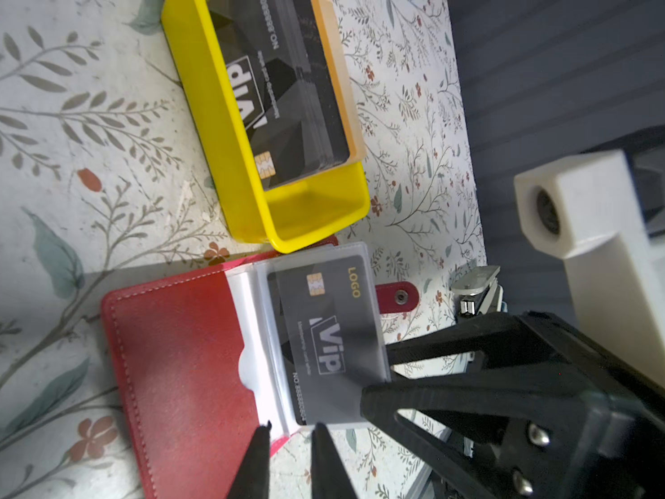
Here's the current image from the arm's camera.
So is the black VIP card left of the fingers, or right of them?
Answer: right
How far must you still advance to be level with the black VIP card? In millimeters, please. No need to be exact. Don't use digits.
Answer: sixty-eight millimetres
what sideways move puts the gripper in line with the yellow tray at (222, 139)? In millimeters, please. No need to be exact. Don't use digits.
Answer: left by twenty-nine millimetres
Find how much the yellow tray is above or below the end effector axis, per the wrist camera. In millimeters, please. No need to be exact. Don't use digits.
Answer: up by seventy-five millimetres
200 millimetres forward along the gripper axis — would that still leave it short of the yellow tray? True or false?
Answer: false
